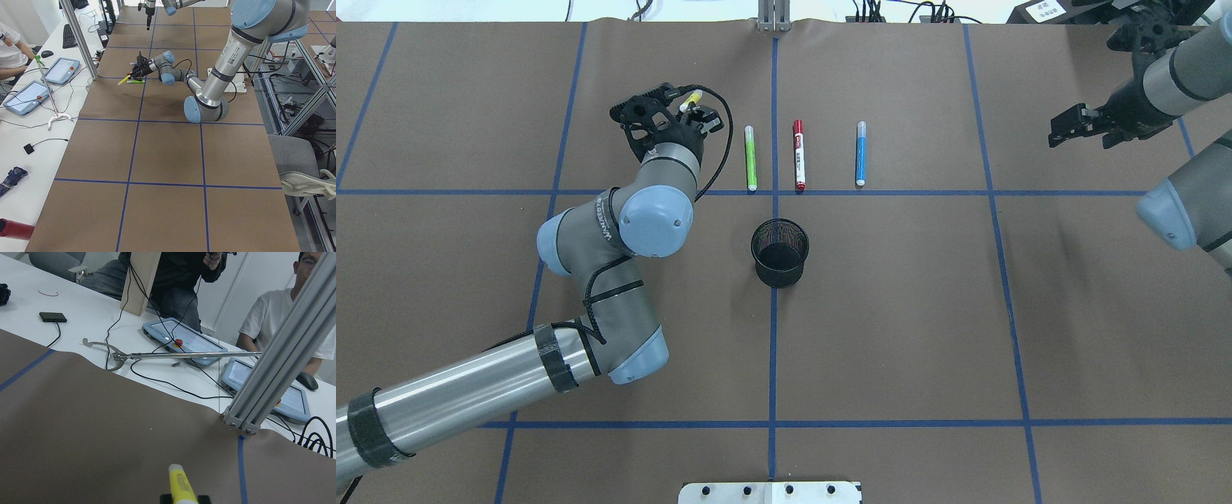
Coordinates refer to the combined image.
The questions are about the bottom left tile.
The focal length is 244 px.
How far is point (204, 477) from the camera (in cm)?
36.1
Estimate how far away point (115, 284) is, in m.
1.213
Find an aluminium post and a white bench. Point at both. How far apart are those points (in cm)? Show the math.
Aluminium post: at (283, 372), depth ~ 40.0 cm
White bench: at (79, 310), depth ~ 91.2 cm
Difference in the image plane ~ 57.6 cm
Depth difference = 91.2 - 40.0 = 51.2 cm
Distance = sqrt(difference in the image plane**2 + depth difference**2) = sqrt(57.6**2 + 51.2**2) = 77.1 cm
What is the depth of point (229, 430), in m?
0.461
